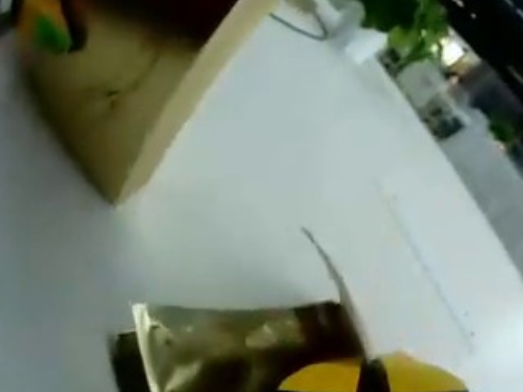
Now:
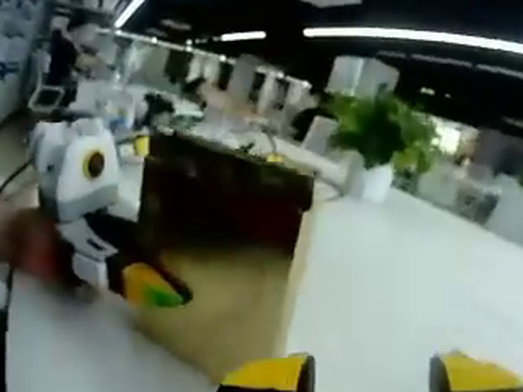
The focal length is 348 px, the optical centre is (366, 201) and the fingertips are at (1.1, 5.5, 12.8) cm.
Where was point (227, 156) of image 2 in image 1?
out of view
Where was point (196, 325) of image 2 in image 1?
[73, 86]
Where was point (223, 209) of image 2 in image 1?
out of view
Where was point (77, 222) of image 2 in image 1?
out of view
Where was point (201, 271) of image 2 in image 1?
[104, 24]
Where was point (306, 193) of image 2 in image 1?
out of view
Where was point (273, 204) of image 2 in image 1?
out of view
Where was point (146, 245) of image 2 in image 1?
out of view
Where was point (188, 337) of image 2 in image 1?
[63, 100]
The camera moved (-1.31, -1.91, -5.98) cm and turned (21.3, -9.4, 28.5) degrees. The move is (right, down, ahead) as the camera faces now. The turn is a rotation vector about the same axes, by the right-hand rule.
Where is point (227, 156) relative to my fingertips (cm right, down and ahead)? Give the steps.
Same point in image 1: out of view, so can't triangulate
Depth ≈ 19.6 cm
Right of the camera ≈ -8.3 cm
Down from the camera ≈ -2.8 cm
Offset = (right, down, depth) - fingertips = (-8.3, -2.8, 19.6) - (1.1, 5.5, 12.8) = (-9.4, -8.3, 6.8) cm
Between the fingers? no
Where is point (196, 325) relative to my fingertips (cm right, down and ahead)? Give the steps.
Same point in image 1: (73, 86)
Lens distortion: too large to triangulate
Depth ≈ 22.1 cm
Right of the camera ≈ -12.4 cm
Down from the camera ≈ 9.1 cm
Offset = (right, down, depth) - fingertips = (-12.4, 9.1, 22.1) - (1.1, 5.5, 12.8) = (-13.5, 3.6, 9.3) cm
Between the fingers? no
